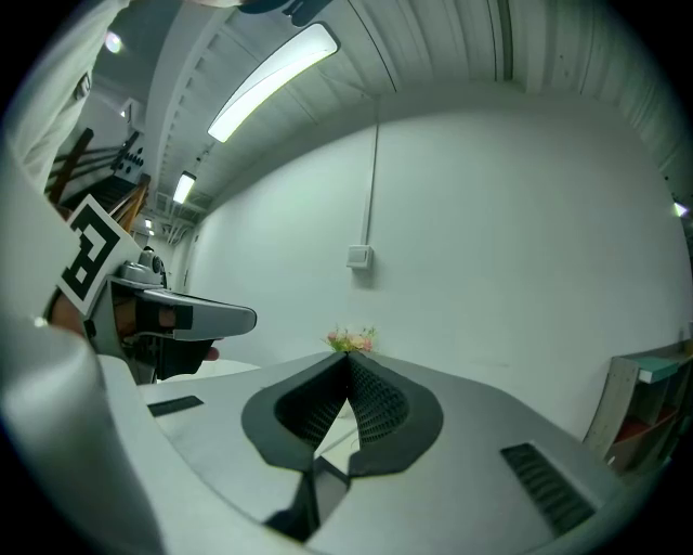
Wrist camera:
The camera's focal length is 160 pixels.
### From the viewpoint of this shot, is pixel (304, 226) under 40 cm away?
No

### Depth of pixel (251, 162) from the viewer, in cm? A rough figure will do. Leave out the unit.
177

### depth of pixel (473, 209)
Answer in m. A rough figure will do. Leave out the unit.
0.48

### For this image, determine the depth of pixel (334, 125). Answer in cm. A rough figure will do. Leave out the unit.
102

